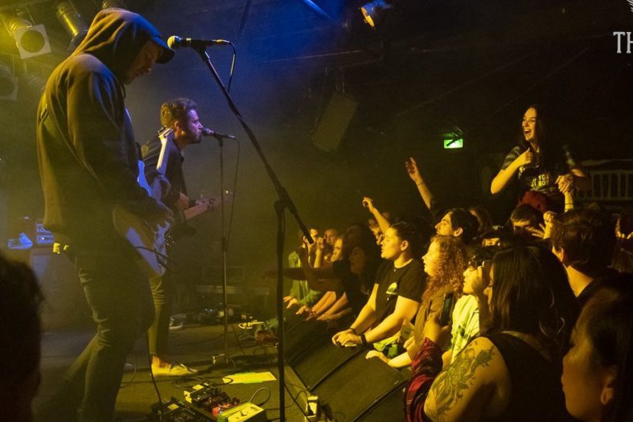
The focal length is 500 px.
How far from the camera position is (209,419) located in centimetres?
285

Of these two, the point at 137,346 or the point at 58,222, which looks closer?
the point at 58,222

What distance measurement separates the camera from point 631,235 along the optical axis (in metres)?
3.77

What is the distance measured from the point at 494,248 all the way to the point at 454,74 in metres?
5.39

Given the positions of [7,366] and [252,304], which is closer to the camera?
[7,366]

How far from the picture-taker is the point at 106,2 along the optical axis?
547 cm

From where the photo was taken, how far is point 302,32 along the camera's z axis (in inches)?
250

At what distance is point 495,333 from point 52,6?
6452 mm

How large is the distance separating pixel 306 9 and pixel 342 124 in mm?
1553

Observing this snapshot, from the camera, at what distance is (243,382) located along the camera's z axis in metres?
3.89

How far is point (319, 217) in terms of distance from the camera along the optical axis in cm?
876

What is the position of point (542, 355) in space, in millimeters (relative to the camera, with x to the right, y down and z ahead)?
(700, 448, 1498)

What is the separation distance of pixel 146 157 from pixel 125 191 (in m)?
1.69

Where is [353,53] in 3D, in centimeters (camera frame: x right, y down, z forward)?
(46, -193, 623)

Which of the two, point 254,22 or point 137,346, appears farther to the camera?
point 254,22

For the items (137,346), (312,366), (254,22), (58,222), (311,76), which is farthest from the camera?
(311,76)

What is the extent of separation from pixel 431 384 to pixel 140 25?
218 centimetres

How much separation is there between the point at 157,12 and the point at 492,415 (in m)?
6.30

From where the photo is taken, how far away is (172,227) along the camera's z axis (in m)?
3.98

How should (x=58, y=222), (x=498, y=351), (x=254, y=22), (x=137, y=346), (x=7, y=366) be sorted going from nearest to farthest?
(x=7, y=366), (x=498, y=351), (x=58, y=222), (x=137, y=346), (x=254, y=22)

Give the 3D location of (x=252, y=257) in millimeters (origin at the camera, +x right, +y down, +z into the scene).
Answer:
(-1113, 826, 8856)

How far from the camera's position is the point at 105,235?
2434 millimetres

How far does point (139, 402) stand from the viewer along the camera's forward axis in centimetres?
346
